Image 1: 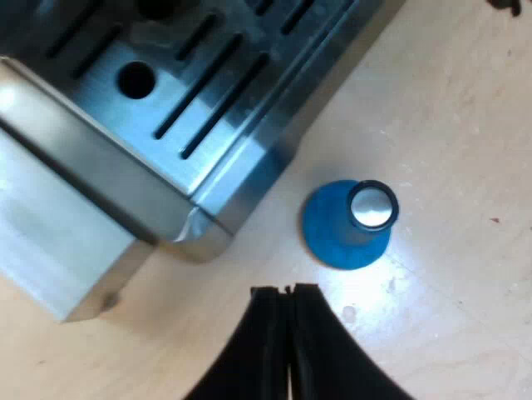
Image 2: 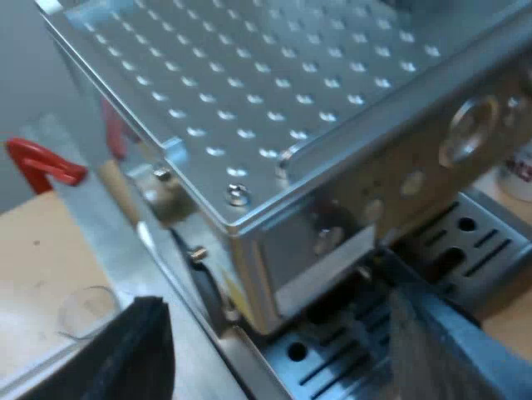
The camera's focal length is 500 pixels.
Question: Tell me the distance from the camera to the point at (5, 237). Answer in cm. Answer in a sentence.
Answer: The estimated depth of the point at (5, 237) from the camera is 63.2 centimeters.

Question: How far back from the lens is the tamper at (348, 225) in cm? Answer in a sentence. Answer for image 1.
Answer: The distance from the camera to the tamper at (348, 225) comes out to 22.5 centimeters.

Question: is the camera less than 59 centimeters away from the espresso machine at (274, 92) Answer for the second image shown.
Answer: Yes.

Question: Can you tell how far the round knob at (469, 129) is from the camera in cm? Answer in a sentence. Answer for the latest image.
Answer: Relative to the camera, the round knob at (469, 129) sits at a depth of 27.3 centimeters.

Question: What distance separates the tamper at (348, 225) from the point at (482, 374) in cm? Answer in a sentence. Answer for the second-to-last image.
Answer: A string stretched from the tamper at (348, 225) to the point at (482, 374) would measure 12.6 centimeters.

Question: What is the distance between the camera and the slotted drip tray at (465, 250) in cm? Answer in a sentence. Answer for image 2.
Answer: The camera sees the slotted drip tray at (465, 250) at a depth of 49.1 centimeters.

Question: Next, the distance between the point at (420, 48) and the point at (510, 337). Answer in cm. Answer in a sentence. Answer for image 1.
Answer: The straight-line distance between the point at (420, 48) and the point at (510, 337) is 17.3 centimeters.

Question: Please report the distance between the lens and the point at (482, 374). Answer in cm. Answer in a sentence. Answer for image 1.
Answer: The point at (482, 374) sits 27.6 centimeters from the camera.

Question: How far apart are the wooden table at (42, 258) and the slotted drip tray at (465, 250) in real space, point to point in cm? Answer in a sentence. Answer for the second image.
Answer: The Euclidean distance from the wooden table at (42, 258) to the slotted drip tray at (465, 250) measures 47.6 centimeters.

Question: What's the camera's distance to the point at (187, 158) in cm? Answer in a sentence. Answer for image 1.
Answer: The scene depth at the point at (187, 158) is 23.0 centimeters.

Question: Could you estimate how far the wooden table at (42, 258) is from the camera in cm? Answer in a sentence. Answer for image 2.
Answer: The depth of the wooden table at (42, 258) is 60.5 centimeters.

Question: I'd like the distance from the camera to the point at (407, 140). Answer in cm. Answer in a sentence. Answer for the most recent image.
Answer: The camera is separated from the point at (407, 140) by 23.6 centimeters.

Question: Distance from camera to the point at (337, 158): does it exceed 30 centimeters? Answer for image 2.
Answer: No.

